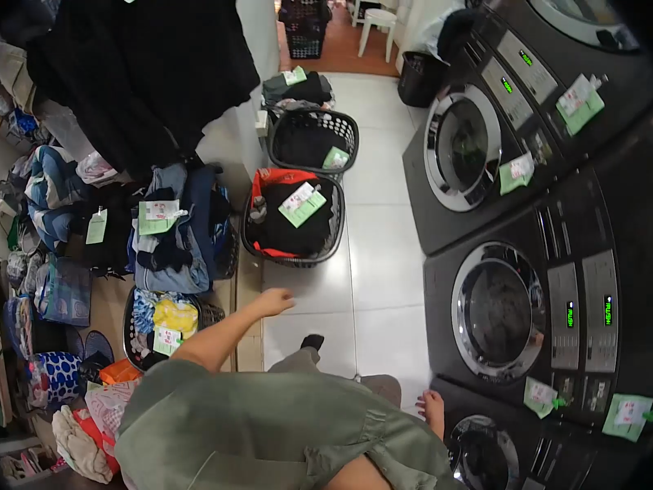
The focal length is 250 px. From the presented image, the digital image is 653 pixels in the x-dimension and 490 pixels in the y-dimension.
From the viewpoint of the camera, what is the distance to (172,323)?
77.0cm

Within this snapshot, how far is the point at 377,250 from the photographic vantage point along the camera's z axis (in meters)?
1.38

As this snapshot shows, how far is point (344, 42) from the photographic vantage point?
166.1 centimetres

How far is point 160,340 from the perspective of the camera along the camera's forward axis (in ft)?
2.48

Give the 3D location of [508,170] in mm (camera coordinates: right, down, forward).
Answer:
(552, -230, 591)

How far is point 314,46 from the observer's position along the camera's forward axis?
151.2cm

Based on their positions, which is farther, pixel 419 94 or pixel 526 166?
pixel 419 94

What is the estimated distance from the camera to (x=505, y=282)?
875mm

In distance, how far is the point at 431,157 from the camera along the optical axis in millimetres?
1150

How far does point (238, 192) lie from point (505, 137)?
1000mm

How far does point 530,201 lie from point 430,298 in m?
0.77

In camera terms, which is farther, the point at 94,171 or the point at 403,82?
the point at 403,82

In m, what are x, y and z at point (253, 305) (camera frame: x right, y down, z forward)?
(-0.151, 0.125, 0.496)

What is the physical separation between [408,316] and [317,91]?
1276 millimetres

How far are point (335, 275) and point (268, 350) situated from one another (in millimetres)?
520

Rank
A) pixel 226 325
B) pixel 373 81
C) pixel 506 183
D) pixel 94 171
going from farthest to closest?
pixel 373 81 > pixel 94 171 > pixel 506 183 > pixel 226 325

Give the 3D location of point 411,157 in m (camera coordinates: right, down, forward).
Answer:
(0.506, -0.523, 1.369)

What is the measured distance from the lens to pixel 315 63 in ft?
5.56

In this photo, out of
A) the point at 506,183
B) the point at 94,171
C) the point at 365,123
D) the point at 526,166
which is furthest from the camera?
the point at 365,123

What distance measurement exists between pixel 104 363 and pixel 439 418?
1847 millimetres

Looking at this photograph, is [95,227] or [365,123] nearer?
[95,227]

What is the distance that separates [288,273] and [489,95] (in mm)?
1217

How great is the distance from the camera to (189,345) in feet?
1.09
